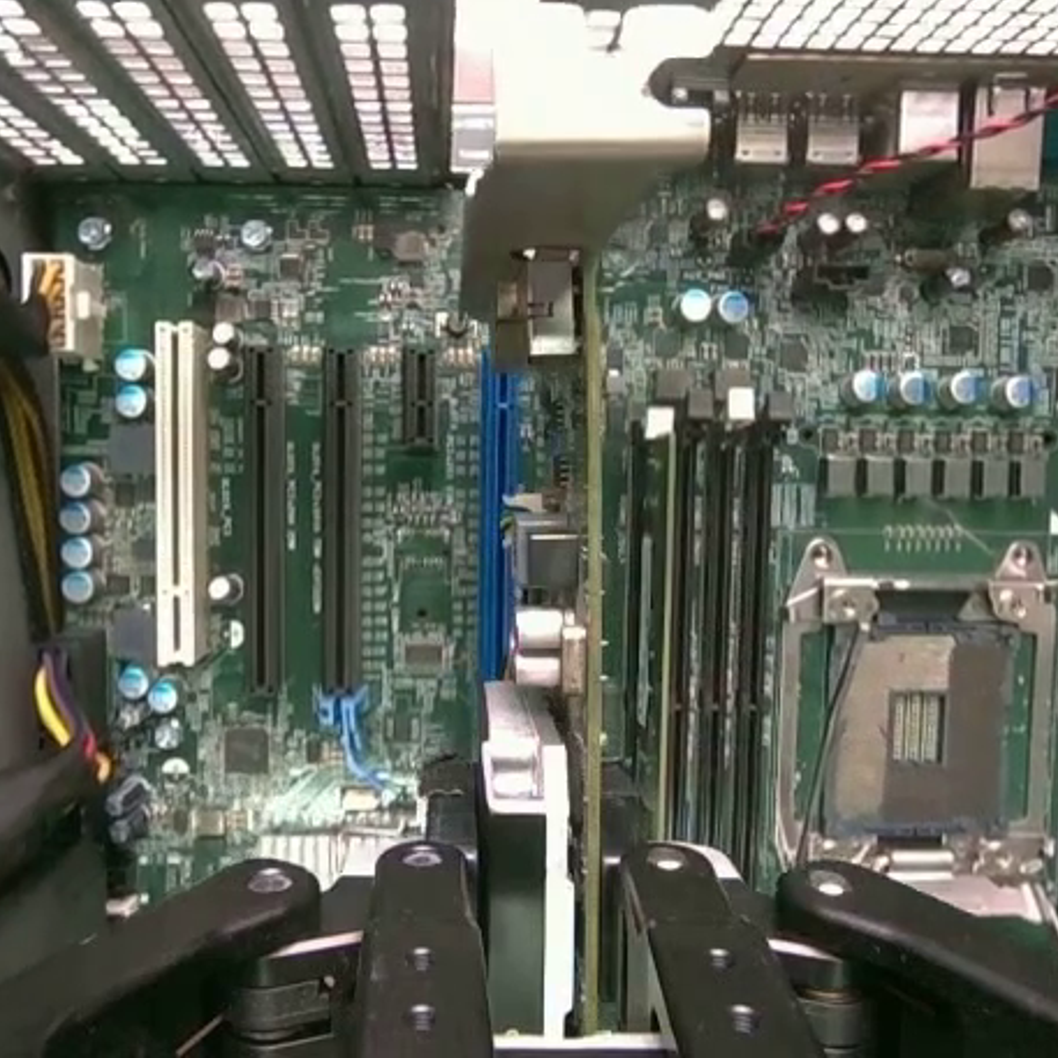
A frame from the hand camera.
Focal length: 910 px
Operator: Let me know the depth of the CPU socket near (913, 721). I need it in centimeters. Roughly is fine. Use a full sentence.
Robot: From where the picture was taken, the CPU socket near (913, 721) is about 25 cm away.
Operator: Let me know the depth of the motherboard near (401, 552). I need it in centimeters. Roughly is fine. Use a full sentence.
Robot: From where the picture was taken, the motherboard near (401, 552) is about 24 cm away.
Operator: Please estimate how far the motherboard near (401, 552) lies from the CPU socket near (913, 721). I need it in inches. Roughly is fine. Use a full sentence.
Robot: Taking depth into account, the motherboard near (401, 552) and the CPU socket near (913, 721) are 6 in apart.
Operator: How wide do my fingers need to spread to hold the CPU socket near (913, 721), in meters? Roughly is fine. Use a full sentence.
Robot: A gripper closing on the CPU socket near (913, 721) needs an opening of about 0.08 m.
